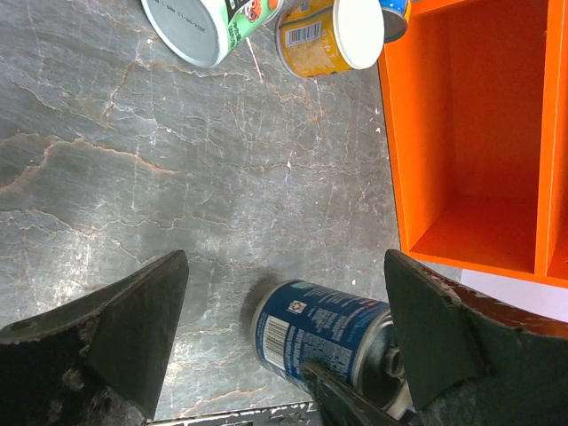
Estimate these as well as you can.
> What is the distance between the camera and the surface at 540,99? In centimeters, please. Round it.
It's 53 cm away.
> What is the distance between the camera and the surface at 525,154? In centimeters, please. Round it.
It's 57 cm away.
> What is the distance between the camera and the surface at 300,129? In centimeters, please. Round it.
It's 35 cm away.
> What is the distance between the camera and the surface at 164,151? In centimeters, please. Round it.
It's 25 cm away.
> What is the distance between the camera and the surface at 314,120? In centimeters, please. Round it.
It's 36 cm away.
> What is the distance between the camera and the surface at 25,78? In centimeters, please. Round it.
It's 18 cm away.
